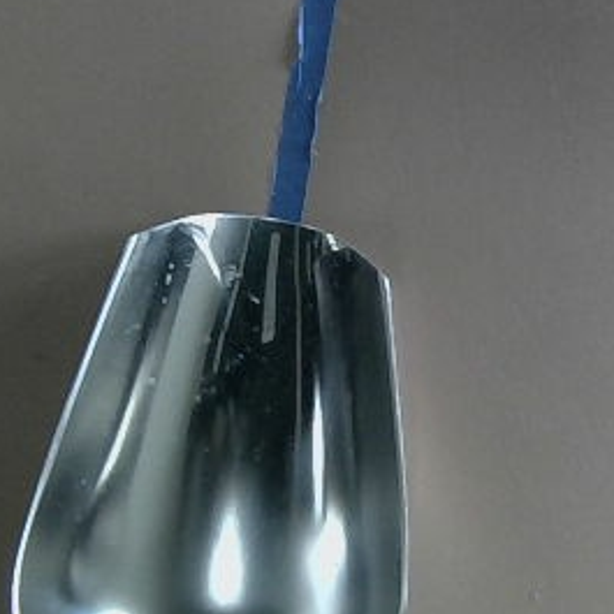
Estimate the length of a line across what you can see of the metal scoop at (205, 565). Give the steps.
Physical size ≈ 9.8 cm
Opposite edges: (17, 565), (404, 565)
Apparent size = 404 − 17 = 387 px
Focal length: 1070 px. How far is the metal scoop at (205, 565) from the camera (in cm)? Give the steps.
Distance from the camera = focal length × physical size / apparent size = 1070 × 9.8 / 387 = 27.1 cm
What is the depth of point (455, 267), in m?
0.311
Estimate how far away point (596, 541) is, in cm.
31.7
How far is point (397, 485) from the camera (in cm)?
28.8
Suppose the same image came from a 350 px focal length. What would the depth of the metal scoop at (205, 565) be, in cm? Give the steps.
Distance from the camera = focal length × physical size / apparent size = 350 × 9.8 / 387 = 8.9 cm
